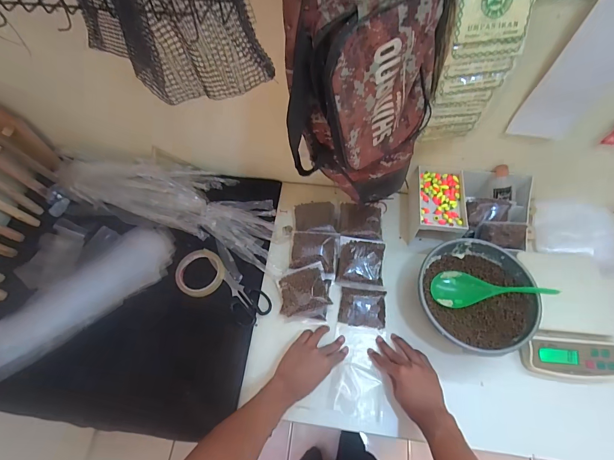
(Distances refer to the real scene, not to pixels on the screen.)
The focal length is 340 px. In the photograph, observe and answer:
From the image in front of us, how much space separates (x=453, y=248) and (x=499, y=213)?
150 mm

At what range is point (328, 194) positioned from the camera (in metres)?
0.790

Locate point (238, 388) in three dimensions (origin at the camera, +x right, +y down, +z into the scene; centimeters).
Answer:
(-12.1, 28.1, 60.2)

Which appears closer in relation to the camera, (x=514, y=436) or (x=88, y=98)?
(x=514, y=436)

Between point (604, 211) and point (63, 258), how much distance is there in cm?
111.1

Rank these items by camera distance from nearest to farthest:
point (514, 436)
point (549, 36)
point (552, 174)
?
point (549, 36) → point (514, 436) → point (552, 174)

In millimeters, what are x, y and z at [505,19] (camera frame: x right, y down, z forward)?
(231, -244, 395)

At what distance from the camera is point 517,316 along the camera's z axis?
583mm

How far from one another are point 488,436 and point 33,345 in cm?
82.9

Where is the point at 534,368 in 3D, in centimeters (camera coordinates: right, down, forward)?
(39.7, 24.2, 59.3)

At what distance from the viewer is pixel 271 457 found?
112.6cm

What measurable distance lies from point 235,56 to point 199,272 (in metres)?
0.519

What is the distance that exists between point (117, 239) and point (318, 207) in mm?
441

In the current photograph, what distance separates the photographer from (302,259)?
0.687 meters

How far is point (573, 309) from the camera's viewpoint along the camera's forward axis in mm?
655

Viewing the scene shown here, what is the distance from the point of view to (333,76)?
35.1 cm

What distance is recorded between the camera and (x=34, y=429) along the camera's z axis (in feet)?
2.967

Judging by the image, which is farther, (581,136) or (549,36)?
(581,136)

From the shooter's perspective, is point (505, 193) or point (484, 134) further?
point (505, 193)

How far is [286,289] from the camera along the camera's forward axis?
26.01 inches

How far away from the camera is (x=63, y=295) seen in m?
0.679

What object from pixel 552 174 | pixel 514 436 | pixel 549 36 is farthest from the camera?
pixel 552 174

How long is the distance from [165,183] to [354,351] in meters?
0.530
